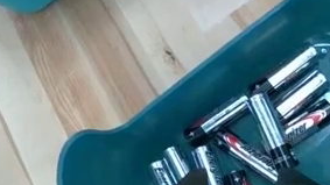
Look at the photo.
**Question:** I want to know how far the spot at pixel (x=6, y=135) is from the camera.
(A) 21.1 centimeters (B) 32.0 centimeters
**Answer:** B

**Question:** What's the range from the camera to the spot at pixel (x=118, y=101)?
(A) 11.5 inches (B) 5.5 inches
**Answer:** A

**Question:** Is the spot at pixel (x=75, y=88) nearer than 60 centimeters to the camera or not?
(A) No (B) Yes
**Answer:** B

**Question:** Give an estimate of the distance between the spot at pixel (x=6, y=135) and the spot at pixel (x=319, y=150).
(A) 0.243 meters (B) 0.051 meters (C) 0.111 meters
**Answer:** A

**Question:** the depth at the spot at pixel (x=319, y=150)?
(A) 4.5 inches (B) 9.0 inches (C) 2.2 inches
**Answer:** B

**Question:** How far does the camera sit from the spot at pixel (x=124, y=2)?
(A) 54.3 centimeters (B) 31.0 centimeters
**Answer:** B

